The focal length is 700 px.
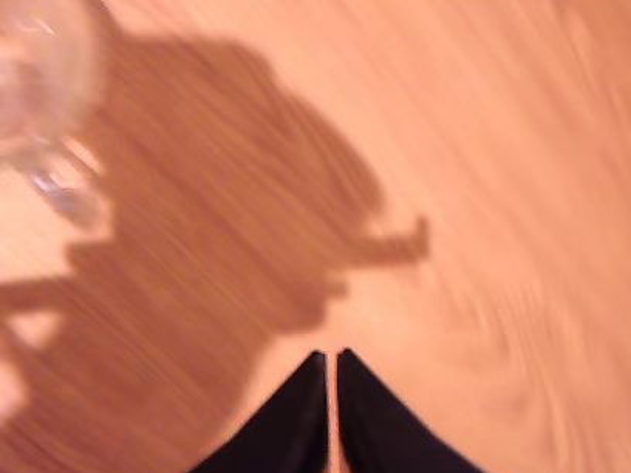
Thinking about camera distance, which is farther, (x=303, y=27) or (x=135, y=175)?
(x=303, y=27)

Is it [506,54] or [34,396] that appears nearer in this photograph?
[34,396]

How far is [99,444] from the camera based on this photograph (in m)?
0.276

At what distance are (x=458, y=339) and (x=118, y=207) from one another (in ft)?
0.565

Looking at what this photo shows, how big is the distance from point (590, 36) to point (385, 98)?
0.132m

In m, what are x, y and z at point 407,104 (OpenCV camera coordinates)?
(0.044, -0.063, 0.332)

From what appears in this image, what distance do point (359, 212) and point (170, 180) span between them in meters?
0.088

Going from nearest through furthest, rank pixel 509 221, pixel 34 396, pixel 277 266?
pixel 34 396
pixel 277 266
pixel 509 221

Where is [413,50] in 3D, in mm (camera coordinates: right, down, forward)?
(47, -89, 333)

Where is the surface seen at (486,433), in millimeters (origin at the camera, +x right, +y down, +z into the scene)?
(84, 97, 347)

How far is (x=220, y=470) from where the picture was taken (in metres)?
0.088

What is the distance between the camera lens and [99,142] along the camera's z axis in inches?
10.87

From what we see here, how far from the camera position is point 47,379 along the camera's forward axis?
0.269 metres

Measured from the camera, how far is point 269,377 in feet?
0.996

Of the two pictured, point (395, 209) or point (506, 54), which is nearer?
point (395, 209)

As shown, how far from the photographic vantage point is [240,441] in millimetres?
96

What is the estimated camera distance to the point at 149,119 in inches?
11.17

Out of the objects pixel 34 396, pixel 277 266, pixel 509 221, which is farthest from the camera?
pixel 509 221

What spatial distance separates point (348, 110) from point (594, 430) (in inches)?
8.45

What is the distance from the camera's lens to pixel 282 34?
12.08 inches

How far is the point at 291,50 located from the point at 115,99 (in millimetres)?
81

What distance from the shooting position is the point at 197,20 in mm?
292

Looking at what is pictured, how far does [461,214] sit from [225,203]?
120 millimetres
